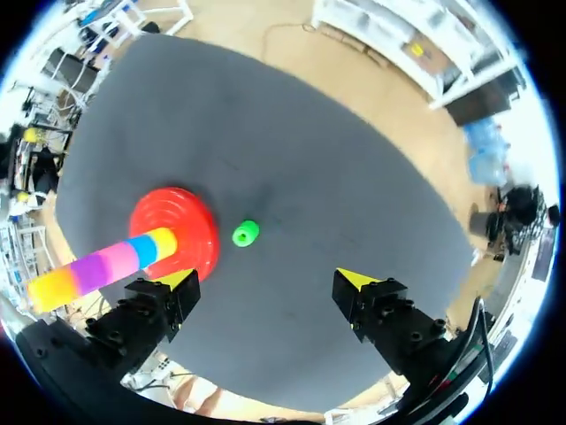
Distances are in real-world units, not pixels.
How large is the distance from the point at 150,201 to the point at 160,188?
32 mm

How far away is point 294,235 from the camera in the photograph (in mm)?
273

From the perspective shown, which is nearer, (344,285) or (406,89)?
(344,285)

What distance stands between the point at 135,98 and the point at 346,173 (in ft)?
1.472

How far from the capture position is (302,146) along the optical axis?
0.266m

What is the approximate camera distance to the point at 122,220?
11.40 inches

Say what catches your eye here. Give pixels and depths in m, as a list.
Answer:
- green cylinder (245, 234): 0.224 m

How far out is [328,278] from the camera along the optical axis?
0.274 meters

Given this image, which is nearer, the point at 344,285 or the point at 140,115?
the point at 344,285

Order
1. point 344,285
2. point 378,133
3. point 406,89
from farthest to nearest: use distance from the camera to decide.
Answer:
point 406,89 → point 378,133 → point 344,285

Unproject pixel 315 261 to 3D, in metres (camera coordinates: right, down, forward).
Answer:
(0.066, 0.084, 0.274)

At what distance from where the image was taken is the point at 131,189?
285 mm

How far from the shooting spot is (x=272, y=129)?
26.7 centimetres

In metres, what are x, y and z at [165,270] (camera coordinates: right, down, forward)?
(-0.178, 0.106, 0.263)

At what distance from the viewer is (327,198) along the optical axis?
0.268 meters

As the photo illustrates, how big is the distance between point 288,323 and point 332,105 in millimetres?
374

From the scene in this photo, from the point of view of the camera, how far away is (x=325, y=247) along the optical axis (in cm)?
27.2

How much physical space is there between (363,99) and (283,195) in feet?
3.599
